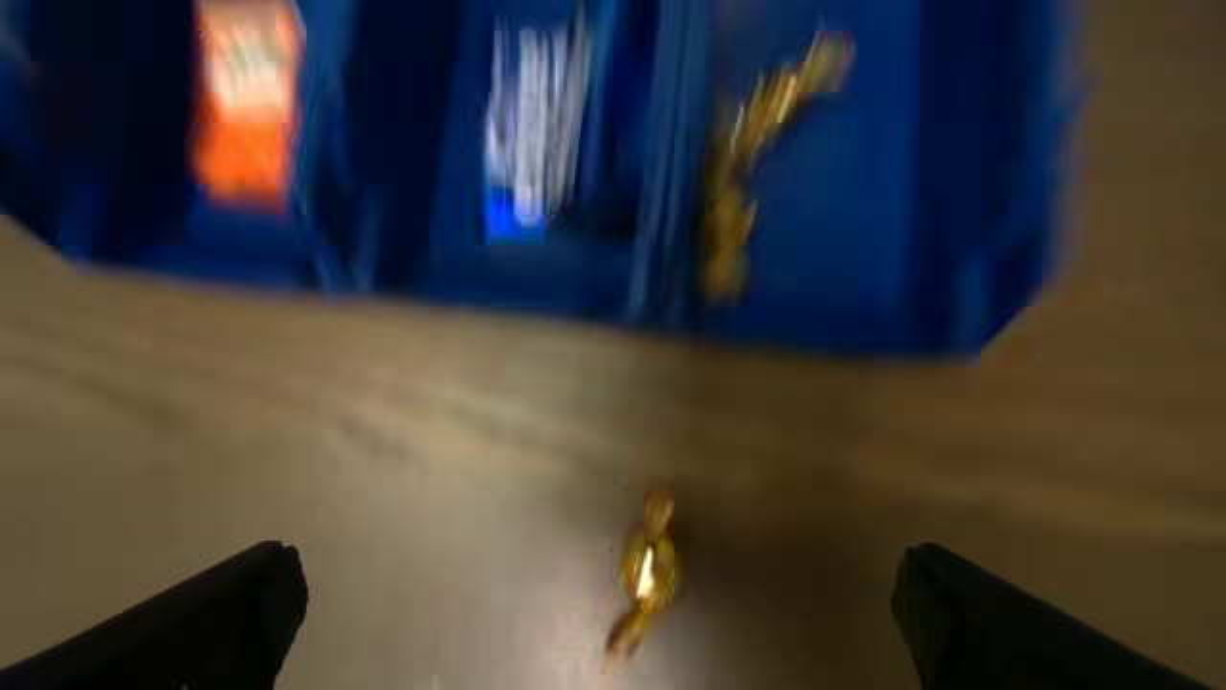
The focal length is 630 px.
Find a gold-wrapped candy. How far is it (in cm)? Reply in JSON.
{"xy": [648, 562], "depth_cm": 22.5}
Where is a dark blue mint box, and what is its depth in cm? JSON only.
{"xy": [908, 183], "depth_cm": 23.5}
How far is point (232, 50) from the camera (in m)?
0.213
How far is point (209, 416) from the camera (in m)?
0.247
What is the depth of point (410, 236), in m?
0.232
